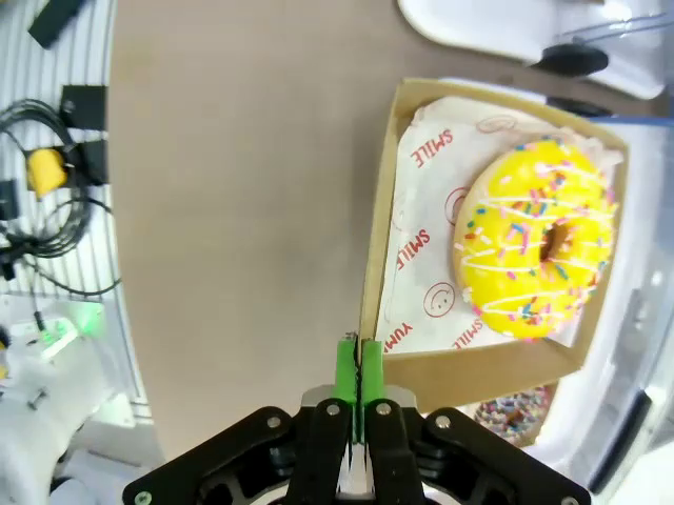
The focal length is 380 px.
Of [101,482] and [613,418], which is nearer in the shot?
[613,418]

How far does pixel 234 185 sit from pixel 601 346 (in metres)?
0.45

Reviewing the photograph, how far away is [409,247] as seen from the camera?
17.0 centimetres

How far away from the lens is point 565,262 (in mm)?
153

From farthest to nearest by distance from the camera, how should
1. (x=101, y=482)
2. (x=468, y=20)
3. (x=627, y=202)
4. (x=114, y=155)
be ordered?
(x=101, y=482)
(x=627, y=202)
(x=114, y=155)
(x=468, y=20)

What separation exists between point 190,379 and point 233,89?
0.29m

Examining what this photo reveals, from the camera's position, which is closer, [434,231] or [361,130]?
[434,231]

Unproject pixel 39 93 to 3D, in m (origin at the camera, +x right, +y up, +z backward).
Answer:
(-0.422, 0.240, -0.383)

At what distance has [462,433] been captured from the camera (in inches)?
3.54

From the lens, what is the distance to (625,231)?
33.6 cm

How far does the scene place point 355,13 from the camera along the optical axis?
0.27m

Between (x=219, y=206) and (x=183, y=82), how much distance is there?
0.11m

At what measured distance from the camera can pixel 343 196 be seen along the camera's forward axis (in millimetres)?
319

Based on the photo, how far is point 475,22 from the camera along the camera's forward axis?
0.26 metres

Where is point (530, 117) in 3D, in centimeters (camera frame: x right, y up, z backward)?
(8.7, 6.6, -14.9)

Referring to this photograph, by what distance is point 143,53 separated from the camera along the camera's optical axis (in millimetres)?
266

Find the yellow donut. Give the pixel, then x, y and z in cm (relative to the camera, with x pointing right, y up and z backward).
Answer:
[537,247], at (8.5, 0.6, -14.8)

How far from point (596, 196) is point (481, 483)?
0.449ft
